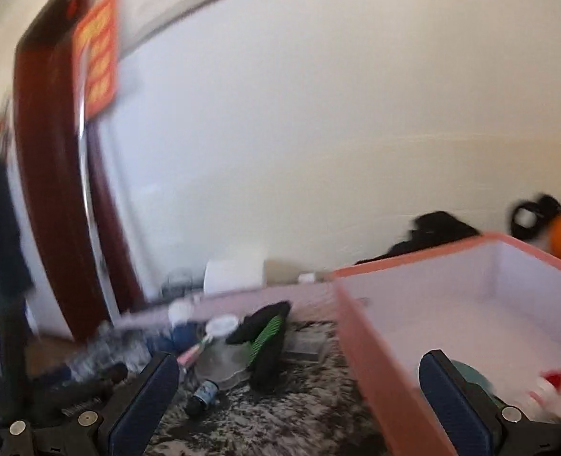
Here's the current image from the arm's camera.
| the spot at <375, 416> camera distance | 27.1 centimeters. |
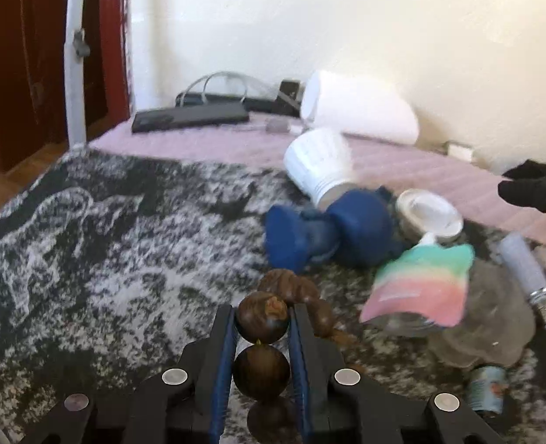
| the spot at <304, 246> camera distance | 20.6 centimeters. |
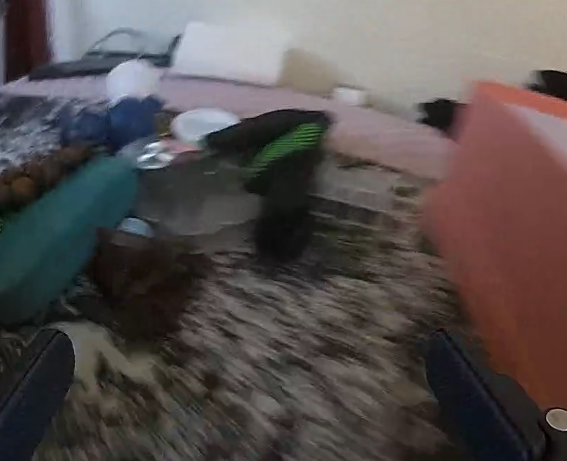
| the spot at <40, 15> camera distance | 74.1 centimeters. |
